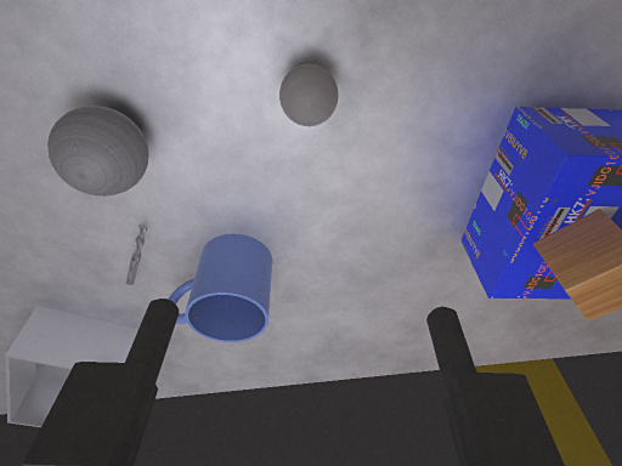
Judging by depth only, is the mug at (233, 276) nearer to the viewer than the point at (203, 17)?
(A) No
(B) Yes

A

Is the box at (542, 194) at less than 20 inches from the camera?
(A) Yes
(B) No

A

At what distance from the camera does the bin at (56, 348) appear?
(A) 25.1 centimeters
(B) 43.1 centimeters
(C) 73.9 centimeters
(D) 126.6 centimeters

B

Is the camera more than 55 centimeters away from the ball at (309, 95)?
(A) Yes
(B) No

B

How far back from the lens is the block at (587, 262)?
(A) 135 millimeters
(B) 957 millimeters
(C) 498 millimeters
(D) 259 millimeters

D

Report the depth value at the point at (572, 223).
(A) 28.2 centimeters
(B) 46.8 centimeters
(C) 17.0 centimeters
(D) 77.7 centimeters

A

